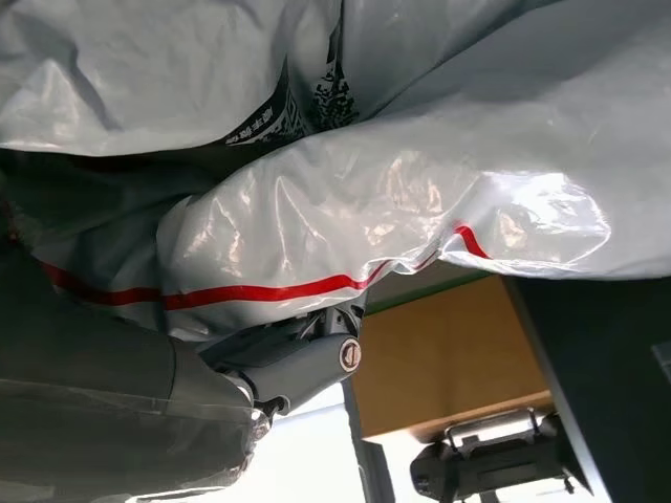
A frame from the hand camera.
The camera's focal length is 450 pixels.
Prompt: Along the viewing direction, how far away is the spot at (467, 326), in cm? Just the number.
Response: 45.2

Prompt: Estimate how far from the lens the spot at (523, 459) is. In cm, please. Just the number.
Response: 45.6

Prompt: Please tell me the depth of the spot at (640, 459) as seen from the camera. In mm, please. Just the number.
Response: 241

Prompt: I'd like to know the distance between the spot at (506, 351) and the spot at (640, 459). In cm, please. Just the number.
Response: 18.9

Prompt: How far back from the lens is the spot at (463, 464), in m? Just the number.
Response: 0.474

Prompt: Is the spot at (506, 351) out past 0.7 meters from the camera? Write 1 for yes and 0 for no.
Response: 0

